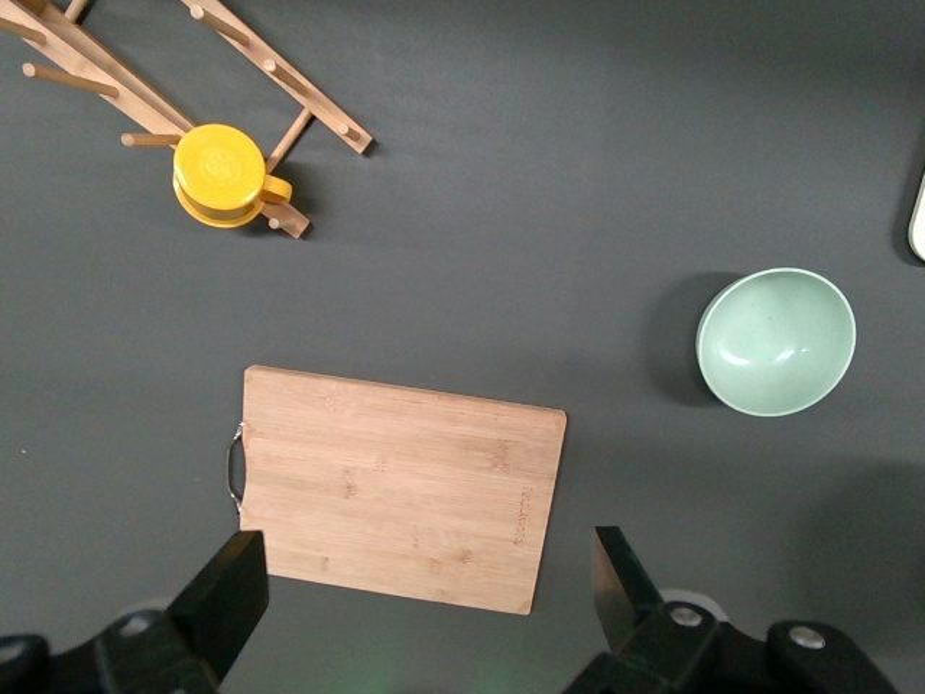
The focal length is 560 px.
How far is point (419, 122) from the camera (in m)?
0.518
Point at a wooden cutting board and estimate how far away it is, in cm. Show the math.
Pixel: (393, 490)
Endpoints: (248, 468), (548, 513)
Apparent span = sqrt((548 - 248)^2 + (513 - 468)^2) = 303 px
Real span ≈ 32.4 cm
Depth = focal length * real span / apparent span = 560 * 32.4 / 303 = 59.9 cm
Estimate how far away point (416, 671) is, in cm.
65.9
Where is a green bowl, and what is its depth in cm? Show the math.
Pixel: (775, 333)
Endpoints: (754, 274), (799, 409)
Apparent span = sqrt((799 - 754)^2 + (409 - 274)^2) = 142 px
Real span ≈ 13.1 cm
Depth = focal length * real span / apparent span = 560 * 13.1 / 142 = 51.7 cm
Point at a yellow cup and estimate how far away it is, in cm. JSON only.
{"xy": [223, 184], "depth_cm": 44.0}
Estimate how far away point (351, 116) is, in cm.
52.0
